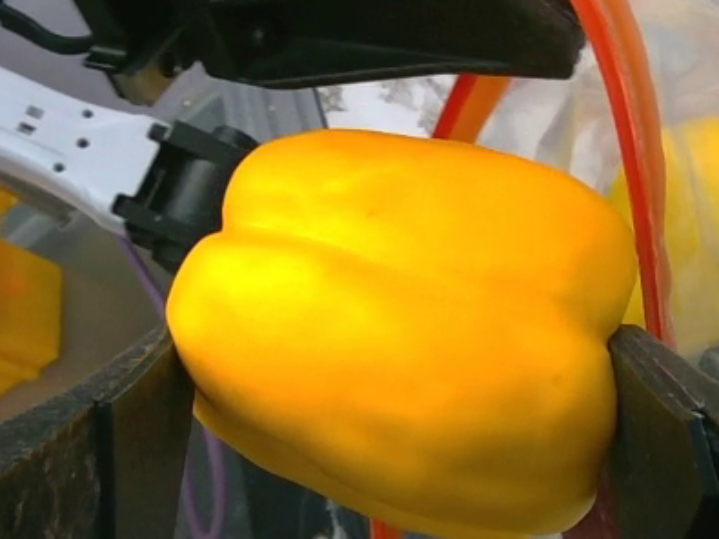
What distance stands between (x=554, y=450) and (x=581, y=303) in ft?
0.080

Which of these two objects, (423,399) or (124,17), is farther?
(124,17)

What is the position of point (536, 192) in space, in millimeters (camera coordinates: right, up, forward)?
(31, 13, 133)

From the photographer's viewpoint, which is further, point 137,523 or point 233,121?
point 233,121

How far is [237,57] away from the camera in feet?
0.600

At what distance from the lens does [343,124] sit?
61.6 centimetres

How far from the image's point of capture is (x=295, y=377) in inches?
4.91

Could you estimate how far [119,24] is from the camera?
6.79 inches

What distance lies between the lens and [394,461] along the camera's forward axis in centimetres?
12.3

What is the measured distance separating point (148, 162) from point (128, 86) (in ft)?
0.912

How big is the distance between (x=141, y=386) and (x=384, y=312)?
37mm

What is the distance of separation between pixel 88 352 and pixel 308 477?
596 mm

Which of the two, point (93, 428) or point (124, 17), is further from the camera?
point (124, 17)

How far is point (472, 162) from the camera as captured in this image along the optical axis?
0.138m

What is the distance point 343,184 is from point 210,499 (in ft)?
1.443

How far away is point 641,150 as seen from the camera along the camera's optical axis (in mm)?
143

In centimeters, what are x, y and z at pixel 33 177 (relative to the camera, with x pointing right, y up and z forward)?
(-17.8, 5.1, 45.3)

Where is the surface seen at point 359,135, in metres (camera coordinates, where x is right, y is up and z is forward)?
(0.000, 0.025, 0.144)

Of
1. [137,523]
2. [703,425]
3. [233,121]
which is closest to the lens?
[703,425]

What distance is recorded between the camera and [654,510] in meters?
0.108

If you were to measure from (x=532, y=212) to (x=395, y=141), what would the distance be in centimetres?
2.9

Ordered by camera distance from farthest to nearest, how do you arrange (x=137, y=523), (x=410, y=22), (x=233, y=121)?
(x=233, y=121)
(x=410, y=22)
(x=137, y=523)

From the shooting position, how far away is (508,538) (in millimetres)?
129
